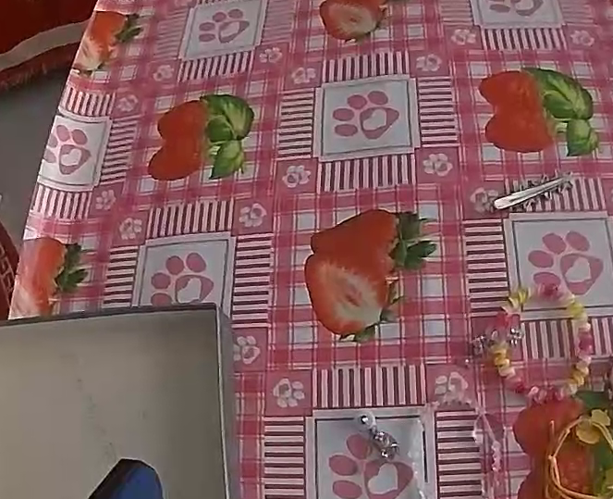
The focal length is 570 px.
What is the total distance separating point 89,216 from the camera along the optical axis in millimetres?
438

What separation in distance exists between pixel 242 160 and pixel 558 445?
0.292 meters

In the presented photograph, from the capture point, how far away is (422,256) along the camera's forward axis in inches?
14.13

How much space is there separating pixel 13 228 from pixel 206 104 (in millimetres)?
868

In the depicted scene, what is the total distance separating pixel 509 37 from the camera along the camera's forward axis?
1.378 ft

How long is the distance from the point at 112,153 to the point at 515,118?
32.1 cm

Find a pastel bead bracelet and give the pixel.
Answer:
[541, 345]

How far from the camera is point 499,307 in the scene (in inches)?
13.00

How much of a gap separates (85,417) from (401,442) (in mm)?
210

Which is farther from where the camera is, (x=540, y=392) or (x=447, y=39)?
(x=447, y=39)

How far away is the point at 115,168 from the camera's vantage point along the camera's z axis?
0.450 meters

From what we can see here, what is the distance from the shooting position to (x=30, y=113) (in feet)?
4.141

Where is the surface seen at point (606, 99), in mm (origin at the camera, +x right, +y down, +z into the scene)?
(222, -119, 379)

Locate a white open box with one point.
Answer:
(88, 392)

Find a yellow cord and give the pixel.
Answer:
(587,456)

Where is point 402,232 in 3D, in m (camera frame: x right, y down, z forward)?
(0.062, -0.011, 0.368)

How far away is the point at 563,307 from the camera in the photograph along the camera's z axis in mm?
323

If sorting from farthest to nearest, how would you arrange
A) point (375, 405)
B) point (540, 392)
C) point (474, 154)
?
point (474, 154)
point (375, 405)
point (540, 392)

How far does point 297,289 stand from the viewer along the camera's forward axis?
370 mm

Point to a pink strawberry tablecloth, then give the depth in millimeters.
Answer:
[374, 40], 443 millimeters
